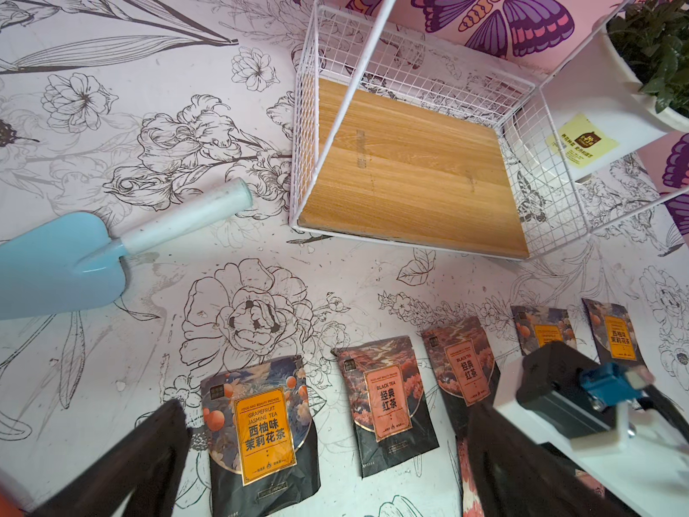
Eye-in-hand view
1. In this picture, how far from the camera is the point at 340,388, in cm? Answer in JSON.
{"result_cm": 24.4}
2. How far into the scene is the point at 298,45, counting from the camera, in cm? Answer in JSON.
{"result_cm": 36.7}
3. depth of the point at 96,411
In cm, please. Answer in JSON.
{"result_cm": 18.2}
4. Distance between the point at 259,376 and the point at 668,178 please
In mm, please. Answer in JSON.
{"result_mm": 821}
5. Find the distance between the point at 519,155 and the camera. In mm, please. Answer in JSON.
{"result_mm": 436}
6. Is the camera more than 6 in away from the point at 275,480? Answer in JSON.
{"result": true}
